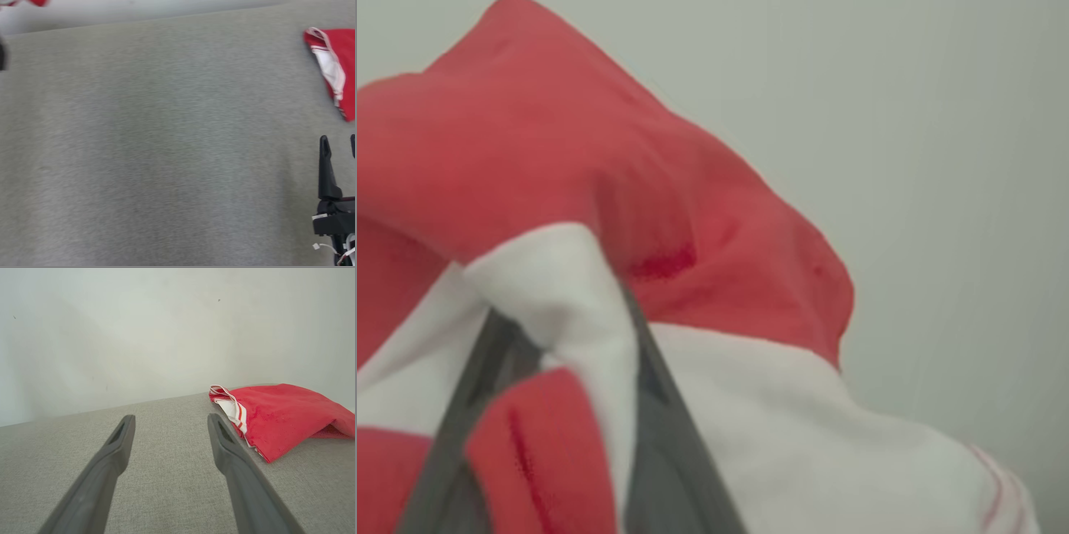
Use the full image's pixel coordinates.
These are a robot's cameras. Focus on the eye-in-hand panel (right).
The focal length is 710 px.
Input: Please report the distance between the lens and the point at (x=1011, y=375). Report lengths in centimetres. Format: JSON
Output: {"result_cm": 65.7}
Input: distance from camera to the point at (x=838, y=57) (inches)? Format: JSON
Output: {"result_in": 19.5}
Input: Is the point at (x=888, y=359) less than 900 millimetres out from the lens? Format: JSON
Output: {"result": true}
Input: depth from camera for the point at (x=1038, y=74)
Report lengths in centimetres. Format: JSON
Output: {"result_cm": 58.6}
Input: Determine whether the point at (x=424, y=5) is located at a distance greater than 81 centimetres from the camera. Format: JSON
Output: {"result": false}
